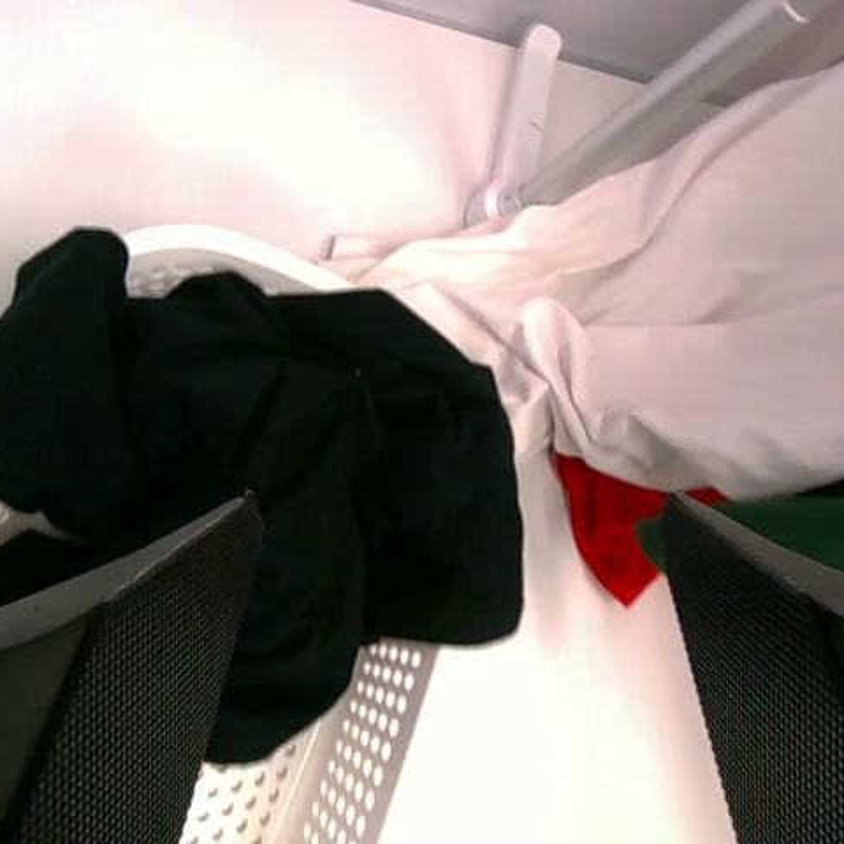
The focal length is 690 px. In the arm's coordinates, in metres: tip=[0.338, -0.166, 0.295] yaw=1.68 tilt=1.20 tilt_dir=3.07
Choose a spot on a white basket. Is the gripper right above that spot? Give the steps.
White basket: pixel (336, 756)
Spot straight below the gripper: (281, 573)
Error right in the image: about 0.048 m
Error up in the image: about -0.095 m
Image right, in the arm's axes = (cos(yaw), sin(yaw)) = (cos(1.68), sin(1.68)) = (-0.109, 0.994)
Image up, in the arm's axes = (-sin(yaw), cos(yaw)) = (-0.994, -0.109)
Move = error right * image right + error up * image up = 0.048 * (-0.109, 0.994) + (-0.095) * (-0.994, -0.109) = (0.089, 0.058) m
New position = tip + move = (0.338, -0.166) + (0.089, 0.058) = (0.427, -0.108) m
Length of the move = sqrt(0.089^2 + 0.058^2) = 0.106 m
Lined up (within 0.02 m)? 0.106 >= 0.02, so no
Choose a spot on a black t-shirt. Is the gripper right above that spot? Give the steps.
Black t-shirt: pixel (248, 440)
Spot straight below the gripper: (281, 573)
Error right in the image: about -0.023 m
Error up in the image: about 0.059 m
Image right, in the arm's axes = (cos(yaw), sin(yaw)) = (cos(1.68), sin(1.68)) = (-0.109, 0.994)
Image up, in the arm's axes = (-sin(yaw), cos(yaw)) = (-0.994, -0.109)
Move = error right * image right + error up * image up = -0.023 * (-0.109, 0.994) + 0.059 * (-0.994, -0.109) = (-0.056, -0.029) m
New position = tip + move = (0.338, -0.166) + (-0.056, -0.029) = (0.282, -0.195) m
Length of the move = sqrt((-0.056)^2 + (-0.029)^2) = 0.063 m
Lined up (within 0.02 m)? 0.063 >= 0.02, so no
